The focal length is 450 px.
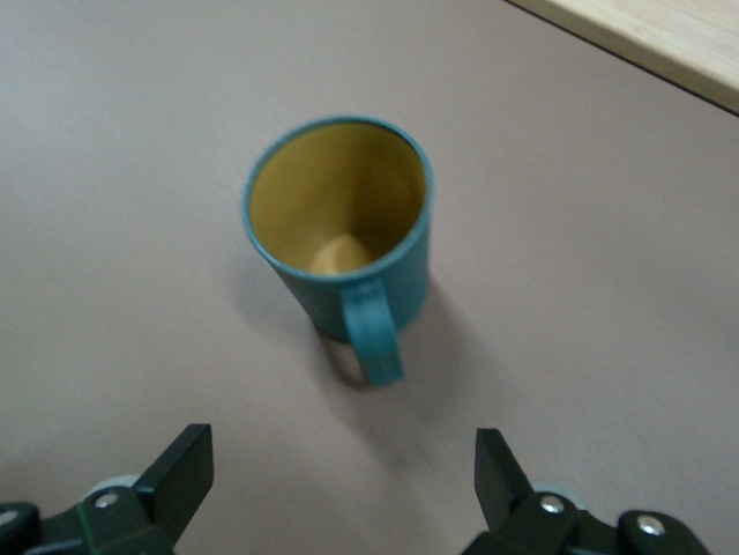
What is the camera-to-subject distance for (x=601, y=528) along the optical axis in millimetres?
103

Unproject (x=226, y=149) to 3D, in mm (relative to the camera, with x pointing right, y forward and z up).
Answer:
(-109, 332, 99)

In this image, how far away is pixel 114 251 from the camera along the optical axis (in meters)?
0.305

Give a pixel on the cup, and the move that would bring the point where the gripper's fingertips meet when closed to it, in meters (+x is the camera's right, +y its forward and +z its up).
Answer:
[340, 231], offset (-0.010, 0.114, 0.094)

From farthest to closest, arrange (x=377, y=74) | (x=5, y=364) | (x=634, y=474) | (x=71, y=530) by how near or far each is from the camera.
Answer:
(x=377, y=74) → (x=5, y=364) → (x=634, y=474) → (x=71, y=530)

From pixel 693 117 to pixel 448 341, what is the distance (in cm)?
22.8

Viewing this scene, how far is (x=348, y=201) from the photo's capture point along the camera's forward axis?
256 mm

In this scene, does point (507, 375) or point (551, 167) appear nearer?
point (507, 375)

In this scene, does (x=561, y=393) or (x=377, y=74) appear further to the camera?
(x=377, y=74)

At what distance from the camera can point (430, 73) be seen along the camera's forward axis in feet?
1.122

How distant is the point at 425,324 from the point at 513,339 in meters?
0.049

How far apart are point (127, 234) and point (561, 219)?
0.290 meters

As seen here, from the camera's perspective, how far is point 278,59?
368mm

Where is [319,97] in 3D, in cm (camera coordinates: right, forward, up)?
(-4.2, 34.4, 14.2)

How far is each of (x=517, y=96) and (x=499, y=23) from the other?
8.1 cm

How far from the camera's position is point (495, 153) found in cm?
30.3

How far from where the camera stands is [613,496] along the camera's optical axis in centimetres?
21.2

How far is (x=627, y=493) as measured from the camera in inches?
8.34
